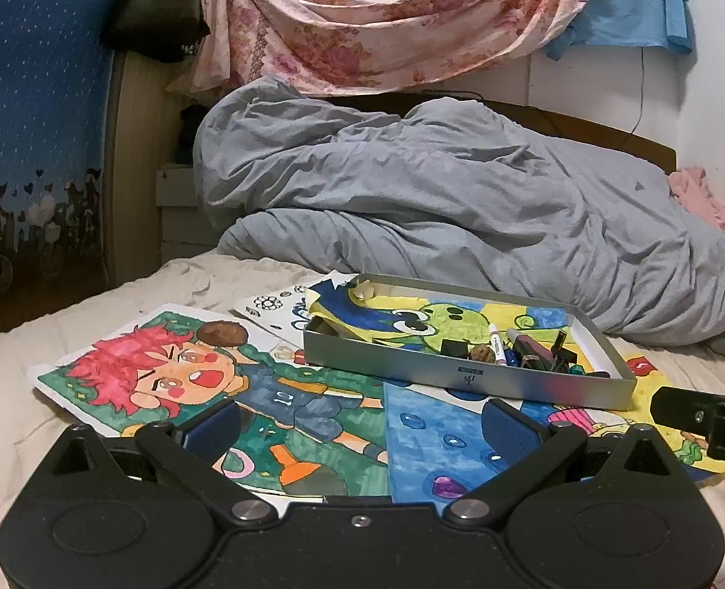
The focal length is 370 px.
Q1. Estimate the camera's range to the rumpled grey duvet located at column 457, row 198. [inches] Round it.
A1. 25

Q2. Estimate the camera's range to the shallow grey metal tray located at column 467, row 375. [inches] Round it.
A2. 13

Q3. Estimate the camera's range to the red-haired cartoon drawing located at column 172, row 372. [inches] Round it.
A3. 13

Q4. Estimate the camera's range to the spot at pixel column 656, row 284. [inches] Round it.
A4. 19

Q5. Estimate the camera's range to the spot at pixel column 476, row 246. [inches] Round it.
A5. 23

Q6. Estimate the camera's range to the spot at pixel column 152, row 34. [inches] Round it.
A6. 31

